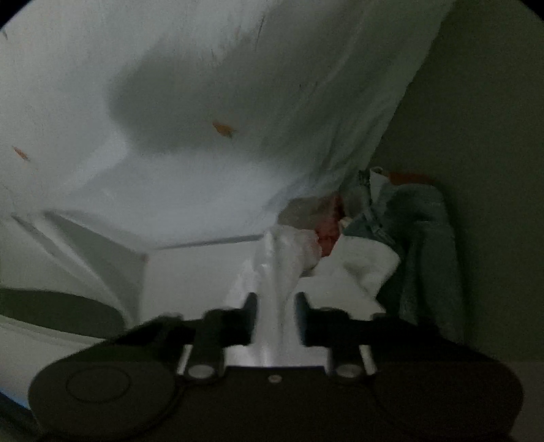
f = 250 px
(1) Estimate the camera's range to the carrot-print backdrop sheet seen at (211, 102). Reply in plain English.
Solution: Around 38.7 cm.
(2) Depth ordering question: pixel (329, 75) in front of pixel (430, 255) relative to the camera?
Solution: no
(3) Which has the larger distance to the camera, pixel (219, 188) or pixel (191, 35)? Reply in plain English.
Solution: Pixel (219, 188) is further.
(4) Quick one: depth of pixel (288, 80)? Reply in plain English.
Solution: 35.4 cm or so.
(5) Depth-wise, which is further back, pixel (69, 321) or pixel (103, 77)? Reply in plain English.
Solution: That's pixel (69, 321).
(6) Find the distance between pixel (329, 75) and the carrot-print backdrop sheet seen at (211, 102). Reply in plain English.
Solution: Roughly 20.7 cm in a straight line.
